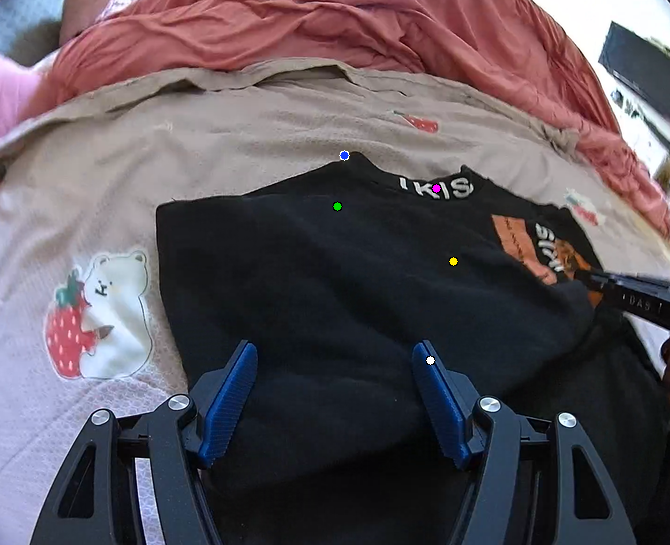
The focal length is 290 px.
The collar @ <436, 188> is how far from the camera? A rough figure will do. 9in
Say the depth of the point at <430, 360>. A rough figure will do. 4in
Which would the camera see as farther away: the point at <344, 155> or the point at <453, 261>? The point at <344, 155>
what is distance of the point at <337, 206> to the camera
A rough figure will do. 7in
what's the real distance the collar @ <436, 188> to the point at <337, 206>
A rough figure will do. 4in
